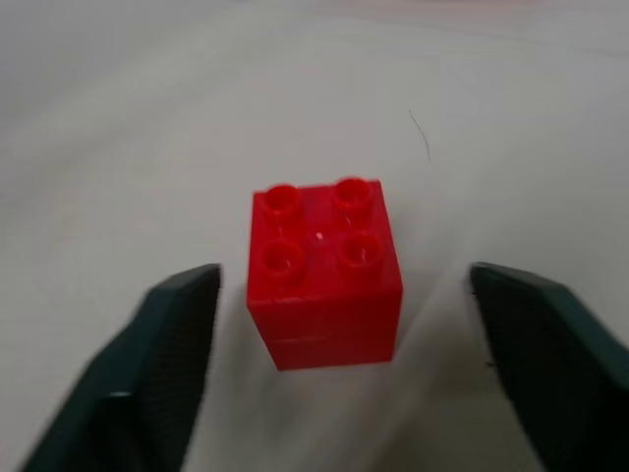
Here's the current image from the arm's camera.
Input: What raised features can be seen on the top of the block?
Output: The top has four round studs arranged in a two-by-two square.
Input: Along the viewing direction, how far away is the surface at x=293, y=445? A rough figure will do.
Output: 9 cm
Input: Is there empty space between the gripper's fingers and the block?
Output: Yes, on both sides.
Input: Depth of the red cube near x=324, y=275 from the viewer? A rough figure will do.
Output: 8 cm
Input: How far away does the surface at x=359, y=256 sit from the point where this was shot? A rough figure will do.
Output: 8 cm
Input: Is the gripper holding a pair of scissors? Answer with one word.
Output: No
